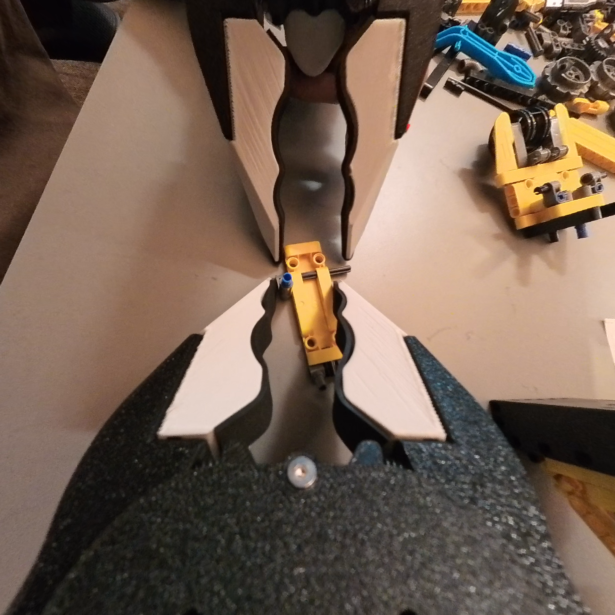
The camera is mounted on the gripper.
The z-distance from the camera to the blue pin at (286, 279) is 5.8 in.
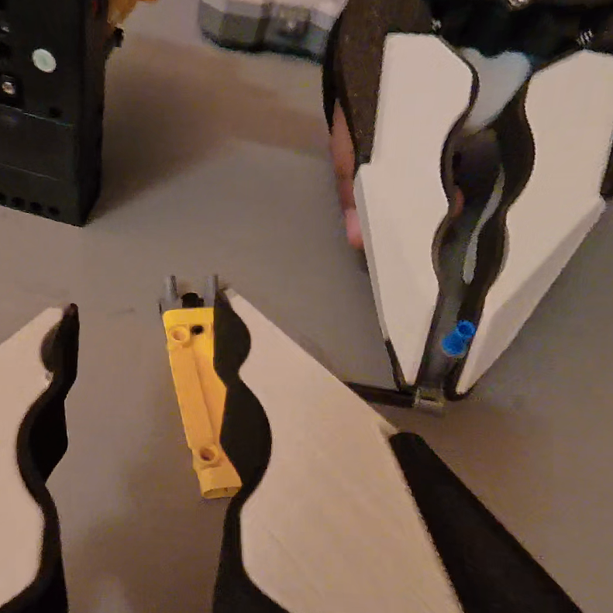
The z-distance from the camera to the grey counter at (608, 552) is 8.7 in.
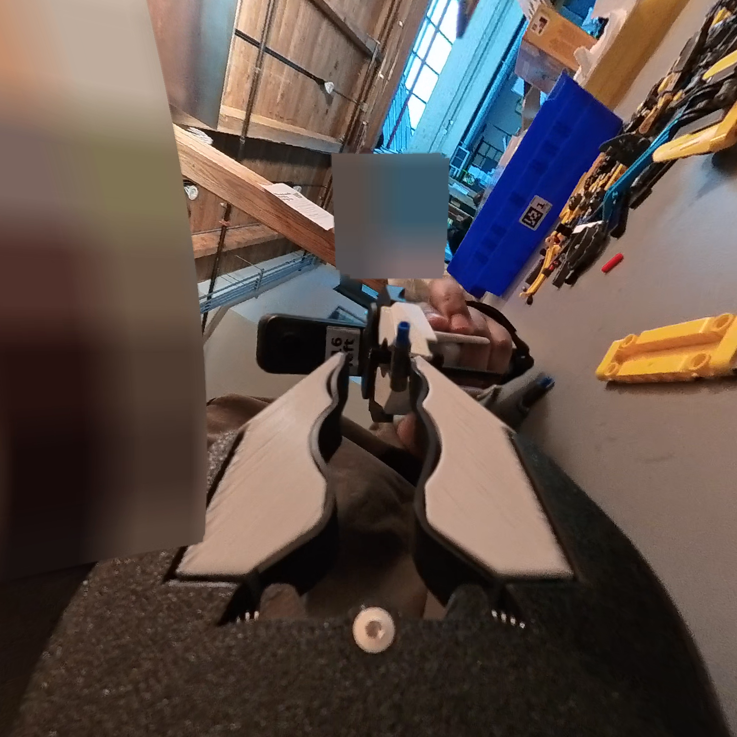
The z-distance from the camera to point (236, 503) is 2.9 in.
